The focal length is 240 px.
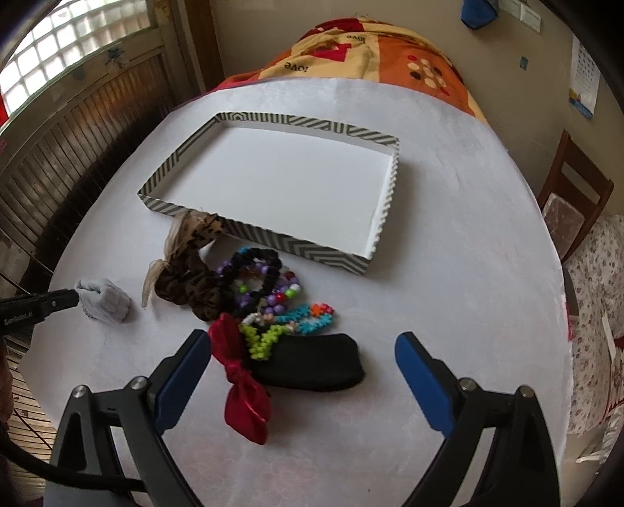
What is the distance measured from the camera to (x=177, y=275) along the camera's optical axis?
222 millimetres

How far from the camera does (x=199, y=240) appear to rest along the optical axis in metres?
0.231

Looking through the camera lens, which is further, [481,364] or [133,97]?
[133,97]

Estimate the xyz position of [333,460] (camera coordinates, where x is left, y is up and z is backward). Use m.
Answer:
(-0.028, -0.169, -0.157)

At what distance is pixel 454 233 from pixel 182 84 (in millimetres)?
869

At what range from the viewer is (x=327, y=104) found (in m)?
0.366

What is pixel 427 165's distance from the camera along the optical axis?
32.9 centimetres

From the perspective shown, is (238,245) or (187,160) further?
(187,160)

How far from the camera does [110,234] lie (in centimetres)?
29.1

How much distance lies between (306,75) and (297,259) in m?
0.426

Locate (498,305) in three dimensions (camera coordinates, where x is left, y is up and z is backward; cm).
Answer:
(-24.0, -4.8, -21.5)

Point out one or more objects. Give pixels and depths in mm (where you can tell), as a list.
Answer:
- empty striped tray (312, 250): 233 mm
- wooden chair (569, 211)
- patterned orange blanket (371, 59)
- round table (449, 312): 217 mm

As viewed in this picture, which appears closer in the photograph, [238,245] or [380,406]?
[380,406]

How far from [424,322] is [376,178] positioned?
0.207 meters

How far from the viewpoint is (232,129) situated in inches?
15.39

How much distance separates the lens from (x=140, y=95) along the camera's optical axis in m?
0.421

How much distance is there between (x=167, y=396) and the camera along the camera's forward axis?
0.064m

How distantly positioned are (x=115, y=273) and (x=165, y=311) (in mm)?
117
